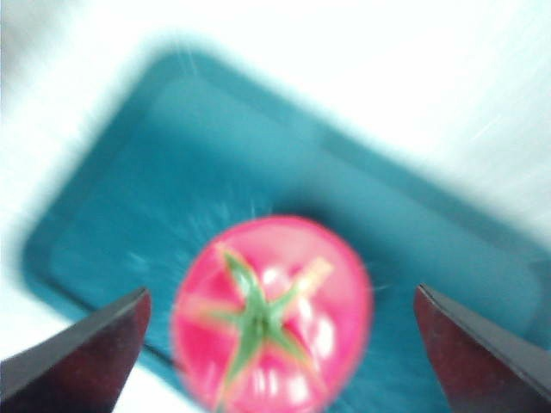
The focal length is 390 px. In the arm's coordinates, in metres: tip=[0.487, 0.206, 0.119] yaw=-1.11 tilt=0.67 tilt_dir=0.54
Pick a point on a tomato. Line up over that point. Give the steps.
Tomato: at (270, 313)
Going straight down, the gripper lands at: (287, 301)
Gap right in the picture ≈ -0.006 m
Gap up in the picture ≈ -0.004 m
Picture right, in the arm's axes = (cos(yaw), sin(yaw)) = (cos(-1.11), sin(-1.11)) = (0.445, -0.896)
Picture up, in the arm's axes = (-sin(yaw), cos(yaw)) = (0.896, 0.445)
Move = gap right × picture right + gap up × picture up = -0.006 × (0.445, -0.896) + (-0.004) × (0.896, 0.445) = (-0.006, 0.004) m
Target = tip + move = (0.487, 0.206) + (-0.006, 0.004) = (0.481, 0.210) m
Length of the move = √((-0.006)² + 0.004²) = 0.007 m
Already lined up (within 0.02 m)? 0.007 < 0.02, so yes
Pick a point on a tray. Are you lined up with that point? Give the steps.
Tray: at (129, 215)
Going straight down, the gripper lands at: (287, 301)
Gap right in the picture ≈ -0.086 m
Gap up in the picture ≈ 0.047 m
Picture right, in the arm's axes = (cos(yaw), sin(yaw)) = (cos(-1.11), sin(-1.11)) = (0.445, -0.896)
Picture up, in the arm's axes = (-sin(yaw), cos(yaw)) = (0.896, 0.445)
Move = gap right × picture right + gap up × picture up = -0.086 × (0.445, -0.896) + 0.047 × (0.896, 0.445) = (0.004, 0.098) m
Target = tip + move = (0.487, 0.206) + (0.004, 0.098) = (0.491, 0.304) m
Length of the move = √(0.004² + 0.098²) = 0.098 m
Lined up (within 0.02 m)? 0.098 ≥ 0.02, so no
